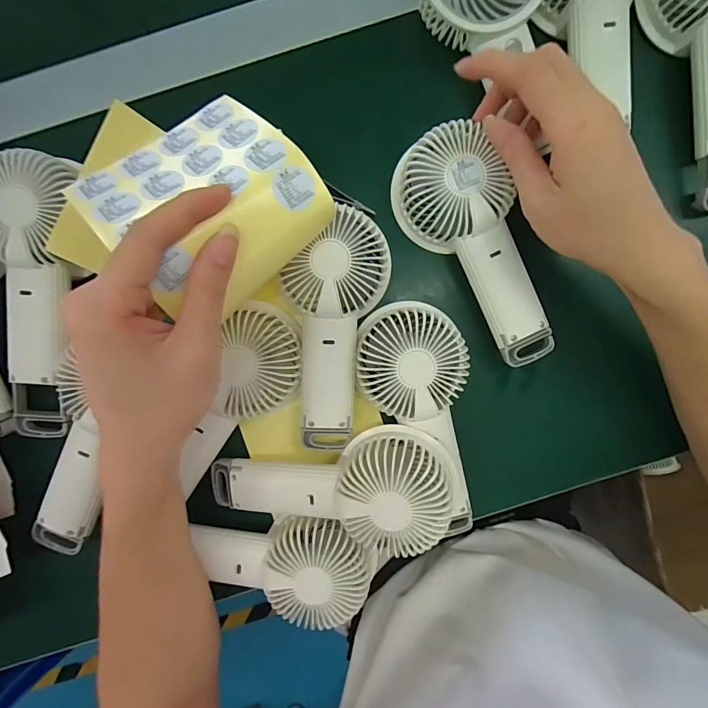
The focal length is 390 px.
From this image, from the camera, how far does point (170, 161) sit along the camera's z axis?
217mm

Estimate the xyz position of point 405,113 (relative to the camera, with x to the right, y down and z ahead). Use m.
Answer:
(0.044, -0.207, 0.332)

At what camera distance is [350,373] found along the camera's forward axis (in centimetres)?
28.6

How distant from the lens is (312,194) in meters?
0.215

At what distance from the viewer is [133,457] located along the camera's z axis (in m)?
0.201

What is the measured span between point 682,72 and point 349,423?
36.5 centimetres

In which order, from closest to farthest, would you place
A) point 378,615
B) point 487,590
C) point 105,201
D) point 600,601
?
1. point 105,201
2. point 600,601
3. point 487,590
4. point 378,615

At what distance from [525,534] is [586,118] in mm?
339

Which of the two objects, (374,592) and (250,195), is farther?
(374,592)

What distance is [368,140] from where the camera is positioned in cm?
33.4

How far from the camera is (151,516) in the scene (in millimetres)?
221

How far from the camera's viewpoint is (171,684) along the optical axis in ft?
0.874

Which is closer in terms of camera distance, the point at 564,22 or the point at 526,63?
the point at 526,63

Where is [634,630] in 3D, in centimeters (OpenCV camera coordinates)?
(16.7, 16.5, 23.0)

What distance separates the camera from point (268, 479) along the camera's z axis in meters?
0.282

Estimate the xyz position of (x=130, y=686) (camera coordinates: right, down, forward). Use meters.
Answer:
(-0.149, 0.221, 0.257)

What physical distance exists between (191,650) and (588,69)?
502mm

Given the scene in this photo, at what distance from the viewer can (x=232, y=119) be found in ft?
0.739

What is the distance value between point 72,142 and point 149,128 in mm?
92

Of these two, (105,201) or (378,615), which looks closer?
(105,201)

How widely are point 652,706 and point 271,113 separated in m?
0.428

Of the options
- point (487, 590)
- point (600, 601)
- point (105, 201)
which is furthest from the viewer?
point (487, 590)

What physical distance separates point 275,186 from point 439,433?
200mm
